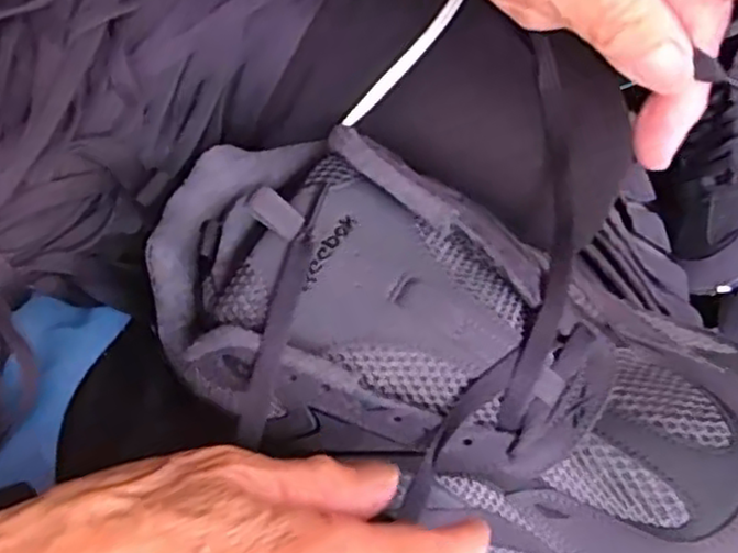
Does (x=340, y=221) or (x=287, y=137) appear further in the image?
(x=287, y=137)

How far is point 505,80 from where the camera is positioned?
0.326 metres

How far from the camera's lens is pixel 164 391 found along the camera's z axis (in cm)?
30.9

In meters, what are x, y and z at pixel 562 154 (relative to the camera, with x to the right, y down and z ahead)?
(0.075, -0.047, 0.311)

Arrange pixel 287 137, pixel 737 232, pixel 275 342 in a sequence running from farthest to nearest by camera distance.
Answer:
pixel 737 232 > pixel 287 137 > pixel 275 342

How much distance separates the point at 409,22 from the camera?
0.335 metres

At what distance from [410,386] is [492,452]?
0.037 m

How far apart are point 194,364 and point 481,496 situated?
0.116m

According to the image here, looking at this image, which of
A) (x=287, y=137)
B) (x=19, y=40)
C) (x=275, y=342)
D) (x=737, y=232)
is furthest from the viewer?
(x=737, y=232)

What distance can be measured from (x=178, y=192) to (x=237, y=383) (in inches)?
3.59

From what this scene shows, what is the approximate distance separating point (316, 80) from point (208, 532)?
0.662 feet

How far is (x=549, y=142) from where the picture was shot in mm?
316

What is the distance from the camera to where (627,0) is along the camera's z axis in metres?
0.232

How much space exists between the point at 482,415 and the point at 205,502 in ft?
0.361

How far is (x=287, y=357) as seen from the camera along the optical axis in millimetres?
254

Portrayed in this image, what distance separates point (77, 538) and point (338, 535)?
0.203 ft

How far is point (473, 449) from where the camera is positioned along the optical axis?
0.269 m

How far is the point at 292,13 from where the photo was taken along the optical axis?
0.319 meters

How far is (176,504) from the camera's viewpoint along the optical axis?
7.30 inches

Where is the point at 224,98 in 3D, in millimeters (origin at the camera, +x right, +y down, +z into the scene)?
(-61, -74, 330)

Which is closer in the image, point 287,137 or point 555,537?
point 555,537

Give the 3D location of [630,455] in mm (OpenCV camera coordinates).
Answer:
(85, 59, 257)
